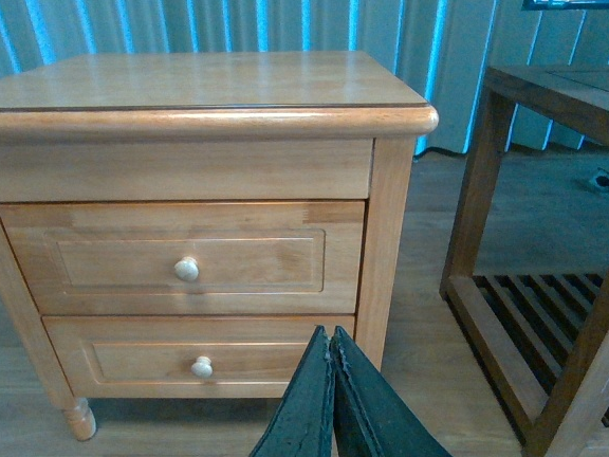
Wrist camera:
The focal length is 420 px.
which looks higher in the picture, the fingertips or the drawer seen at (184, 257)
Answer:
The drawer seen at (184, 257) is higher in the picture.
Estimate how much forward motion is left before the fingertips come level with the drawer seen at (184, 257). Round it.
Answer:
30cm more.
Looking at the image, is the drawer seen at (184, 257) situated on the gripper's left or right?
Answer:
Left for the drawer seen at (184, 257).
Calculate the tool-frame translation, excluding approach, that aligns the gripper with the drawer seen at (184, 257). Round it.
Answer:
It's 12cm to the left and 17cm down.
